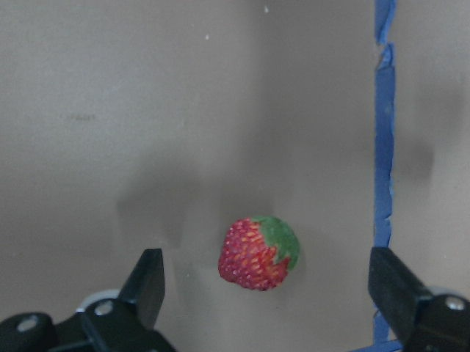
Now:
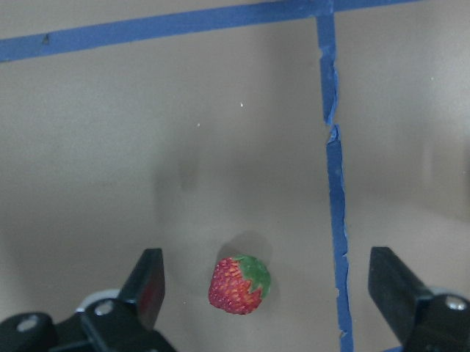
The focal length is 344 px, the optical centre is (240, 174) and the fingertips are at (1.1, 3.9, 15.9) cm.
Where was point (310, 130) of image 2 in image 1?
[356, 51]
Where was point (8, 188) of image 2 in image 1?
out of view
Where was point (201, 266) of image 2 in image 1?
[210, 229]
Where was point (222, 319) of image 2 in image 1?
[235, 296]
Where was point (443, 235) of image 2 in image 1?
out of view
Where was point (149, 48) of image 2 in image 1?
out of view
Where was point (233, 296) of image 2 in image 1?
[253, 267]
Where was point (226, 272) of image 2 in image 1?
[243, 237]
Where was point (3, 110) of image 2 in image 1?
out of view
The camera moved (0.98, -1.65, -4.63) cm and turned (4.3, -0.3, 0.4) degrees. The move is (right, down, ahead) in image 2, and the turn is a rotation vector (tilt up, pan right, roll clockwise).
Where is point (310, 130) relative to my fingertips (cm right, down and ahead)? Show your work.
In image 1: (356, 51)
Lens distortion: small
With the camera's turn undone = (356, 51) rotated by (-4.3, 0.3, -0.4) degrees = (354, 78)
Disparity in y = 78 - 130 = -52 px
Pixels from centre = 78 - 174 = -96 px
Depth = (focal length * move down - pixels from centre * move ahead) / disparity = (344 * (-1.65) - (-96) * (-4.63)) / (-52) = (-567.6 - 444.48) / (-52) = -1012.08 / (-52) = 19.5 cm
Right of the camera = (x - centre x) * depth / focal length = (310 - 240) * 19.5 / 344 = 4.0 cm
Down from the camera = (y - centre y) * depth / focal length = (130 - 174) * 19.5 / 344 = -2.5 cm
Offset = (right, down, depth) - fingertips = (4.0, -2.5, 19.5) - (1.1, 3.9, 15.9) = (2.9, -6.4, 3.6) cm
Is that point where the fingertips would close? no
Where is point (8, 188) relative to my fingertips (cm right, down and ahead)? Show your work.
In image 1: out of view, so can't triangulate
Depth: about 17.6 cm
Right of the camera = (x - centre x) * depth / focal length = (8 - 240) * 17.6 / 344 = -11.9 cm
Down from the camera = (y - centre y) * depth / focal length = (188 - 174) * 17.6 / 344 = 0.7 cm
Offset = (right, down, depth) - fingertips = (-11.9, 0.7, 17.6) - (1.1, 3.9, 15.9) = (-13.0, -3.2, 1.7) cm
Is that point where the fingertips would close? no
